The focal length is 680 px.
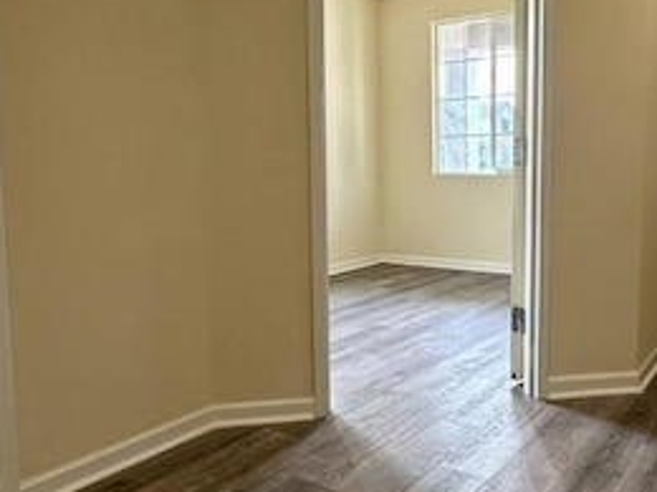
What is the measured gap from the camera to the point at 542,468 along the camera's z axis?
7.03 ft

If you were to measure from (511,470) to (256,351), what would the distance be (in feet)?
3.30

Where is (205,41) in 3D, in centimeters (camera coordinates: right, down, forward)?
(-41, -71, 240)

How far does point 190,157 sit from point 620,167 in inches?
65.5

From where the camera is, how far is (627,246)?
106 inches

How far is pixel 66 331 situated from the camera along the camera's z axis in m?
2.11

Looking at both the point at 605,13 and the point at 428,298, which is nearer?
the point at 605,13

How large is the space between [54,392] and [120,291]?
35 cm

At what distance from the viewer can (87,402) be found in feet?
7.15

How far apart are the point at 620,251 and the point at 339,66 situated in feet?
12.4

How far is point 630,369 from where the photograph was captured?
9.08 feet

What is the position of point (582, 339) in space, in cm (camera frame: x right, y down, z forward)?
(105, 38, 273)

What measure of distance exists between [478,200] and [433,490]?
4138 millimetres

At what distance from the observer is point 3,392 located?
6.52 feet

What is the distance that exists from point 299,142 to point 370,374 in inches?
47.1

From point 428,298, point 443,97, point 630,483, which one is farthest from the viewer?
point 443,97

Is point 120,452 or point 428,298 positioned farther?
point 428,298

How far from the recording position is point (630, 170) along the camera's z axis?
266 cm

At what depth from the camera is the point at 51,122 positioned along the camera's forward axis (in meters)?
2.03

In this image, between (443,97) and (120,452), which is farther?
(443,97)

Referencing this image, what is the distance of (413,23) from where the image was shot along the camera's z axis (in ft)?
20.0

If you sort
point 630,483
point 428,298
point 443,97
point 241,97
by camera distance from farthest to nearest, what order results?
point 443,97, point 428,298, point 241,97, point 630,483

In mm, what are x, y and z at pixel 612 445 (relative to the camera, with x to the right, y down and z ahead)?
(979, 679, 2281)
